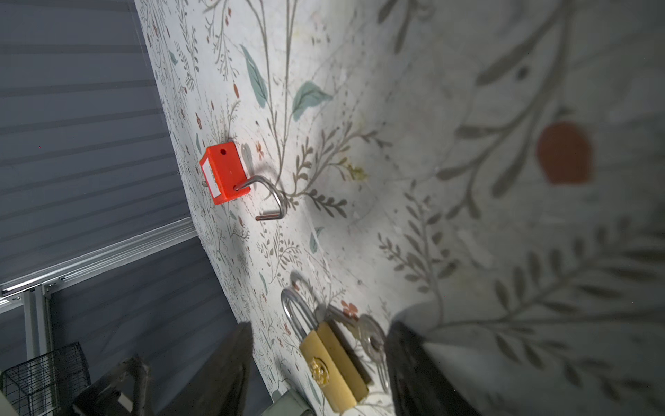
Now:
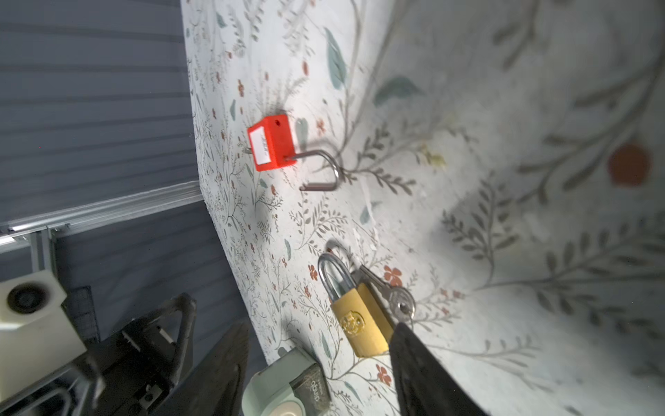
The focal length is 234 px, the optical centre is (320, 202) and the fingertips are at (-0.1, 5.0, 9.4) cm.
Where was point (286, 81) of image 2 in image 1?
[226, 107]
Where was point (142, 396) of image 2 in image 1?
out of view
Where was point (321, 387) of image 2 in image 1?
out of view
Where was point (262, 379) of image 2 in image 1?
out of view
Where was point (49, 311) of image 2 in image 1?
out of view
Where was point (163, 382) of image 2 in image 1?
out of view
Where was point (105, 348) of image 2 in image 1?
out of view
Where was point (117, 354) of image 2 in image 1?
out of view
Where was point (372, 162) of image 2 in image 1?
[306, 183]
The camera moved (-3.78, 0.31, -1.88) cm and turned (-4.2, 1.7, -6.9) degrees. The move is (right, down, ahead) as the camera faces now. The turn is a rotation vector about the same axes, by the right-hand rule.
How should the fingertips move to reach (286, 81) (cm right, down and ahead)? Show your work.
Match in image 1: (226, 107)
Lens distortion: small
Corrected for the turn = (226, 107) rotated by (4.2, -1.7, 6.9) degrees = (228, 73)
Parallax in x = 228 - 286 = -58 px
Pixels from centre = 228 - 320 = -92 px
Depth = (focal length * move right - pixels from centre * move ahead) / parallax = (234 * (-3.78) - (-92) * (-1.88)) / (-58) = (-884.52 - 172.96) / (-58) = -1057.48 / (-58) = 18.2 cm
Right of the camera: about -2.7 cm
Down from the camera: about -8.9 cm
From the fingertips = (right, down, depth) - fingertips = (-2.7, -8.9, 18.2) - (-0.1, 5.0, 9.4) = (-2.6, -13.9, 8.8) cm
Would the fingertips close on that exact spot? no
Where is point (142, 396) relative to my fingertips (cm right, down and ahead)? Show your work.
Match in image 1: out of view, so can't triangulate
Depth: about 19.3 cm
Right of the camera: about -14.8 cm
Down from the camera: about 15.1 cm
From the fingertips = (right, down, depth) - fingertips = (-14.8, 15.1, 19.3) - (-0.1, 5.0, 9.4) = (-14.7, 10.1, 9.9) cm
Would the fingertips close on that exact spot? no
